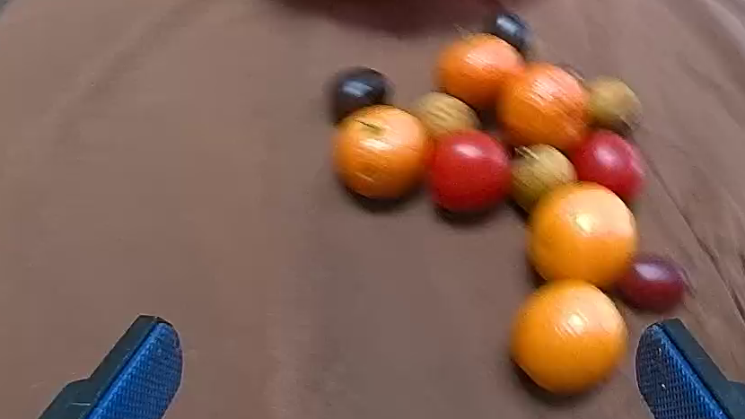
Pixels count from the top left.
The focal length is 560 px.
To bring the red fruit @ (606,160) to the horizontal middle of the image, push it to the left.
In this photo, the way the red tomato @ (471,163) must go, left or right, to reach the red fruit @ (606,160) is right.
